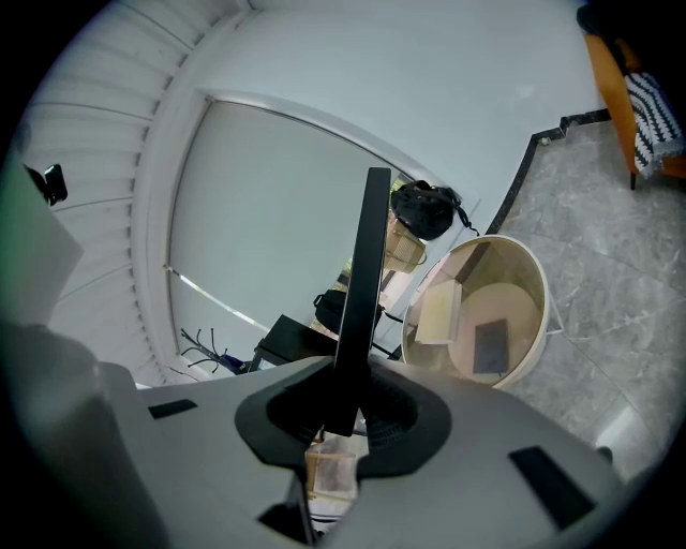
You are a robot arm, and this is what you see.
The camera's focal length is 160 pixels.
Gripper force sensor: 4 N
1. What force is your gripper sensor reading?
4 N
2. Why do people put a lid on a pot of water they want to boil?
To keep heat in so it boils faster
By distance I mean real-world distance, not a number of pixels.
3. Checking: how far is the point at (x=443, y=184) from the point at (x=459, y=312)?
They're about 83.1 centimeters apart.
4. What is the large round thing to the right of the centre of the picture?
It is a round table with a few flat items on it.
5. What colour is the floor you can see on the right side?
Grey
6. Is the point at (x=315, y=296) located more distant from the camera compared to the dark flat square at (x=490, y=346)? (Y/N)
Y
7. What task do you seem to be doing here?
Unclear, perhaps handling the items on the table
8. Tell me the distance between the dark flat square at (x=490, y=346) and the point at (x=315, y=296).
Approximately 122.0 centimeters.
